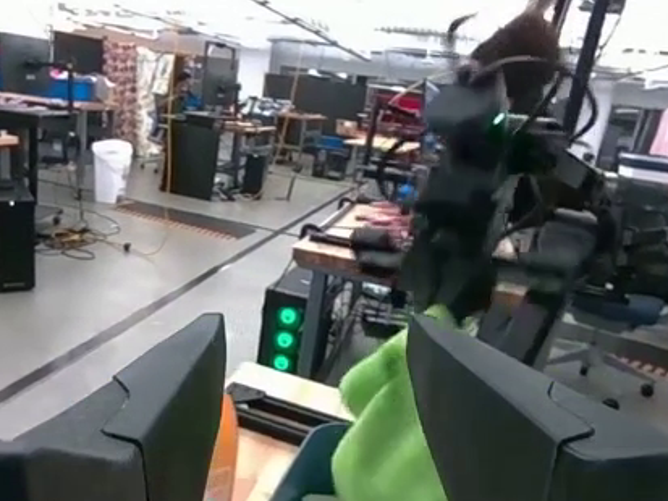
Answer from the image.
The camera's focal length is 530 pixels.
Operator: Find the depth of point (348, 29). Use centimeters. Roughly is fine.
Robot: around 549 cm
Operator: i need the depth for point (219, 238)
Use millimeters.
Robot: around 4907 mm
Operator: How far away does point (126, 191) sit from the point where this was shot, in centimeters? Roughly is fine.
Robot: around 583 cm
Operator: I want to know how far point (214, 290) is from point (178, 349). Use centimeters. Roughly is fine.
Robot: around 366 cm
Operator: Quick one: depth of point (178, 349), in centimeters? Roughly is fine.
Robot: around 8 cm
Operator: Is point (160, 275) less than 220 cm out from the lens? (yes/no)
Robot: no
